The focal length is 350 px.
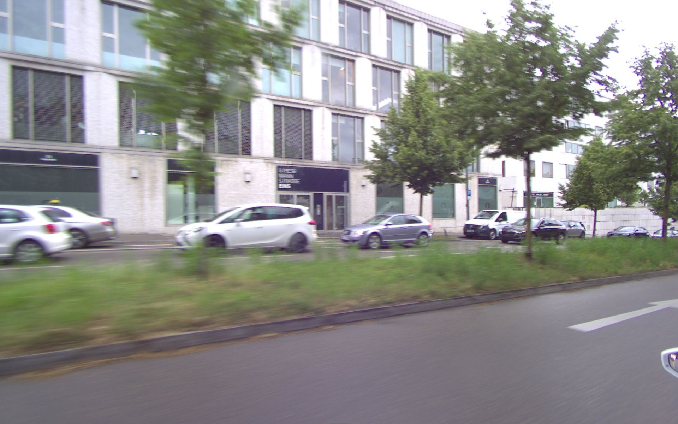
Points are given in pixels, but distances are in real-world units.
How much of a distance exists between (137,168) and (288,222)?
1150 centimetres

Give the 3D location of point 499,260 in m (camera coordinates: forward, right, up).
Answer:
(8.01, 3.63, -1.03)

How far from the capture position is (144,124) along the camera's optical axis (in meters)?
19.0

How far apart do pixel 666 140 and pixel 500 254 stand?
12.3 meters

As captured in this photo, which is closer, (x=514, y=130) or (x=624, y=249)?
(x=514, y=130)

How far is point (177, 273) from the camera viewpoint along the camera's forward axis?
5930 millimetres

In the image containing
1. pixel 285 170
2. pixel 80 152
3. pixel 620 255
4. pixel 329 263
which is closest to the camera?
pixel 329 263

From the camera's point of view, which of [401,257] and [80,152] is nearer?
[401,257]

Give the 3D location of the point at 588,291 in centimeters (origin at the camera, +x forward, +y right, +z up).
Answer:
(735, 523, -157)

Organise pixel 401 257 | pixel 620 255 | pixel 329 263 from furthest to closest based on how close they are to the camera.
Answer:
pixel 620 255, pixel 401 257, pixel 329 263

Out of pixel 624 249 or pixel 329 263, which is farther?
pixel 624 249

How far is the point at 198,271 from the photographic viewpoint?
19.5 feet

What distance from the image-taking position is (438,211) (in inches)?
1149

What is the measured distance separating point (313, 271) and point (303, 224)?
19.6 feet

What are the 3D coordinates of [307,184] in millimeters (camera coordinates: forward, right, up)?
(23237, -2299, 1956)

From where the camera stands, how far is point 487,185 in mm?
39699

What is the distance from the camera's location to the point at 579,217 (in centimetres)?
4005

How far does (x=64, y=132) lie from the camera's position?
56.7 feet

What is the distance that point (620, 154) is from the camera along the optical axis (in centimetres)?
1330

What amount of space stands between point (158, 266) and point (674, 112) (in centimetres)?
1772

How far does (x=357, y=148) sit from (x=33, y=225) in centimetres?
2312

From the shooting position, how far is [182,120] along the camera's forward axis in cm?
595

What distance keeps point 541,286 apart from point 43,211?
1238 centimetres
